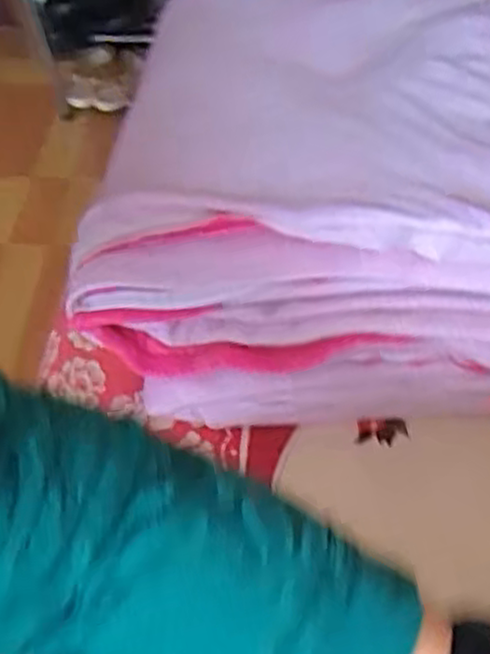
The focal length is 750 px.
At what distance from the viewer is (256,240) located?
0.60 meters

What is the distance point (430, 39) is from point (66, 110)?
126.4cm

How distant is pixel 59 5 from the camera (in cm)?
169.9

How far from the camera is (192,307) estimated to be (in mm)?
636

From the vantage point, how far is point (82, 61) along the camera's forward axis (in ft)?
6.12

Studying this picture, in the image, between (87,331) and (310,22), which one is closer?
(87,331)

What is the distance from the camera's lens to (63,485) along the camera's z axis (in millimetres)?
239

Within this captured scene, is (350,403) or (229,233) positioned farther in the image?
(350,403)

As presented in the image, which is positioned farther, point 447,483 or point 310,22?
point 310,22

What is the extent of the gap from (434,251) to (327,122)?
18.7 centimetres

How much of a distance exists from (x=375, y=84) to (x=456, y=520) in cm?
41.8

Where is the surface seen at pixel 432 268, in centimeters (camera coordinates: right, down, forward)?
(14.7, -4.5, 58.3)

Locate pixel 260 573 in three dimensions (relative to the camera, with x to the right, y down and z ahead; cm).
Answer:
(0.6, 8.9, 26.2)

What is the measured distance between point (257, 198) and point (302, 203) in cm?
3.6

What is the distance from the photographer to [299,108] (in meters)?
0.71

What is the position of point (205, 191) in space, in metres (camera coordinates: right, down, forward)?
(-0.030, -0.107, 0.622)

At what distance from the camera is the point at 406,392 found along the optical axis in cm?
67.7

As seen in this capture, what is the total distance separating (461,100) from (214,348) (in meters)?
0.32

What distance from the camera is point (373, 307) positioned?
61.8 centimetres

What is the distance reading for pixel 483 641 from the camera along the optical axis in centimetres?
28.3

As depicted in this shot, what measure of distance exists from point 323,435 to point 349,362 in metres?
0.10

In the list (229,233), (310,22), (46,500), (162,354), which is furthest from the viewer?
(310,22)

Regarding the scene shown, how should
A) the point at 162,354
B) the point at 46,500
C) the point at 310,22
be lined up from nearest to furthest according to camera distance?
the point at 46,500 < the point at 162,354 < the point at 310,22
